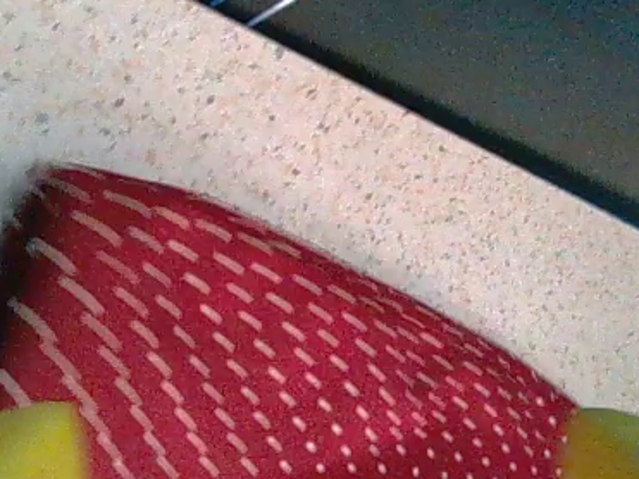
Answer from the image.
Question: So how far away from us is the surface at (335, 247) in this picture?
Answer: around 286 mm

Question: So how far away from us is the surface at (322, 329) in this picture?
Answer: around 244 mm

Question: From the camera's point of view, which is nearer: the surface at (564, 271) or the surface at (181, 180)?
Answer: the surface at (181, 180)

